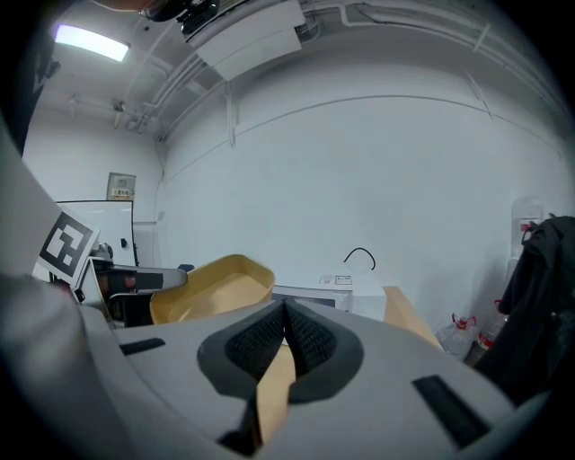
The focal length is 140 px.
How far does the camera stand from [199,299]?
173 millimetres

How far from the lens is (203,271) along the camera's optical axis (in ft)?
0.626

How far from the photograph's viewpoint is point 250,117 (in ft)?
3.336

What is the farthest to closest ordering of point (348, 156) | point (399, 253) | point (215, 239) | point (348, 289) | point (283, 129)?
point (215, 239) → point (283, 129) → point (348, 156) → point (399, 253) → point (348, 289)

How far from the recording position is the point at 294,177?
2.940 ft

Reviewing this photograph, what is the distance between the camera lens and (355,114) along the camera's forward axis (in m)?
0.714

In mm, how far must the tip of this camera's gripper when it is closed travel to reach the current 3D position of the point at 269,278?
103

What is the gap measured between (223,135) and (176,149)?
1.095 m

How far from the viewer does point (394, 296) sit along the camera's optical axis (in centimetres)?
58.5

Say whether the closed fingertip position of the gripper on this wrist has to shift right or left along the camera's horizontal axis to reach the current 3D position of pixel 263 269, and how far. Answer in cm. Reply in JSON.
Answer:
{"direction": "left", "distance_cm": 3.2}

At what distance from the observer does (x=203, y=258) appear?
127.7 cm

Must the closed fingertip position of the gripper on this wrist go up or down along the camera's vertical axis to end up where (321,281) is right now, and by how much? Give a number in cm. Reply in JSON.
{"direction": "down", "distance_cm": 9.3}

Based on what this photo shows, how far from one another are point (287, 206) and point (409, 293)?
3.285 feet

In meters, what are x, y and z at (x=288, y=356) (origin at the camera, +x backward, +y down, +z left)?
(-0.341, 0.403, -0.002)

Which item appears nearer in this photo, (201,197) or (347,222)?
(347,222)

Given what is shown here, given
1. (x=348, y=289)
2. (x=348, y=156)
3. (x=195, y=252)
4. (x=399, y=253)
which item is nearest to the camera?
(x=348, y=289)

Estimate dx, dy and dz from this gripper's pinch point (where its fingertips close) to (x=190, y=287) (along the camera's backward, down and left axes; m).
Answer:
(-0.064, 0.033, 0.139)

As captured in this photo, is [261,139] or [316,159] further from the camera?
[261,139]

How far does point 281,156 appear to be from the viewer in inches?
36.33

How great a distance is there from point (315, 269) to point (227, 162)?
1.174 metres

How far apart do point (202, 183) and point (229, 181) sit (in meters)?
0.410

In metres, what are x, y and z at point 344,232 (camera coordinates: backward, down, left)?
(-0.795, 0.012, -0.345)

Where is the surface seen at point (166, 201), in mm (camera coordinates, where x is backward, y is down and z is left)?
(-1584, -422, 1789)

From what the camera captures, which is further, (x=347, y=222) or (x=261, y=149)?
(x=261, y=149)

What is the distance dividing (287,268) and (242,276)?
737 mm

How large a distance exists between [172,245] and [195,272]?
2.016 metres

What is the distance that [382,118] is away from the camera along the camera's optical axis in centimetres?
64.9
